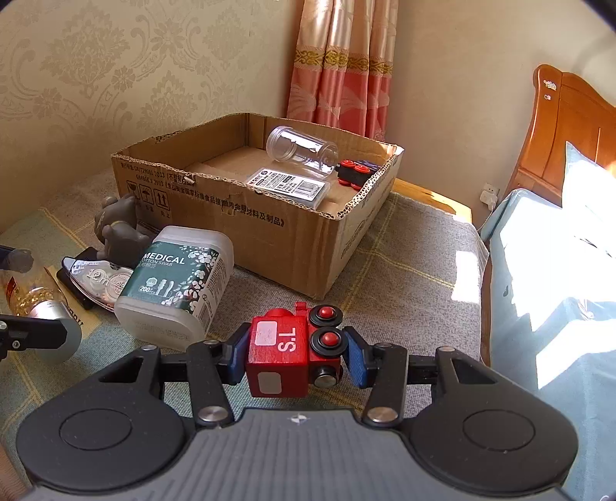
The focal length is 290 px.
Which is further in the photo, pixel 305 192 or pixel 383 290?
pixel 305 192

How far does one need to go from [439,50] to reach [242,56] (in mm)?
960

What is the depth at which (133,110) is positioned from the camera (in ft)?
1.309

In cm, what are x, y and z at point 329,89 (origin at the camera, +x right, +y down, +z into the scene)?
(9.6, -54.4, 77.4)

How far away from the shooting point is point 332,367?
0.118 meters

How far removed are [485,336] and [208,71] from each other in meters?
1.062

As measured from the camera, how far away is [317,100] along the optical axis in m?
0.809

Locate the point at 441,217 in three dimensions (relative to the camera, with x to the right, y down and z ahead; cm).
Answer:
(19.8, -6.6, 36.0)

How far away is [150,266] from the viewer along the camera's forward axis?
7.03 inches

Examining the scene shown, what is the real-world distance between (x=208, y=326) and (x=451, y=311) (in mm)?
204

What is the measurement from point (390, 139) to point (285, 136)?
111.0cm

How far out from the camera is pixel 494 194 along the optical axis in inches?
45.59

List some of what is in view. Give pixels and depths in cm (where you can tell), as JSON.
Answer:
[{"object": "checked blanket", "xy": [385, 278], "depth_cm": 25.6}, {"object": "pale bedding", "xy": [547, 270]}, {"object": "red toy train", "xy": [285, 355], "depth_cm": 11.6}, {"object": "cotton swab tub", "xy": [173, 285], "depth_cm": 16.9}, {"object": "open cardboard box", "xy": [270, 227], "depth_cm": 19.8}, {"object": "gold band", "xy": [347, 62]}]

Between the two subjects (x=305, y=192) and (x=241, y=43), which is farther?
(x=241, y=43)

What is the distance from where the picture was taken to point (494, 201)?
3.780 feet

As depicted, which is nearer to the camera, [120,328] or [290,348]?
[290,348]

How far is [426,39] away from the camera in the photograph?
0.906 m

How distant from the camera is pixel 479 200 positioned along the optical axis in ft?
4.049
